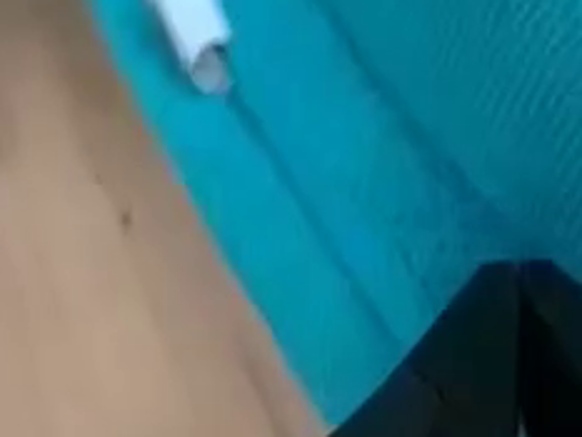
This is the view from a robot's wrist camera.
The camera's distance to the spot at pixel [423, 148] comes out to 134 mm.
The camera depth at the spot at pixel [36, 43] is 186 mm.
Relative to the camera, the spot at pixel [560, 355] sits at a depth of 76 mm.
The camera depth at the spot at pixel [161, 343] is 156 mm.
